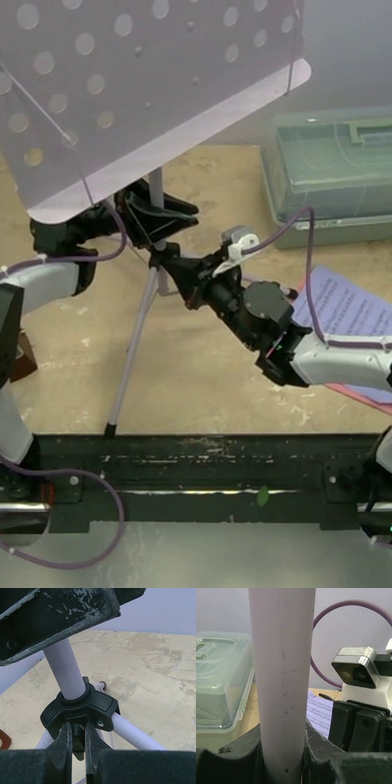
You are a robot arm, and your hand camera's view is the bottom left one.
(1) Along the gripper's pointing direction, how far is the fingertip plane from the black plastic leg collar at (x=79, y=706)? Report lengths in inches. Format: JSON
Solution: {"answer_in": 0.6}
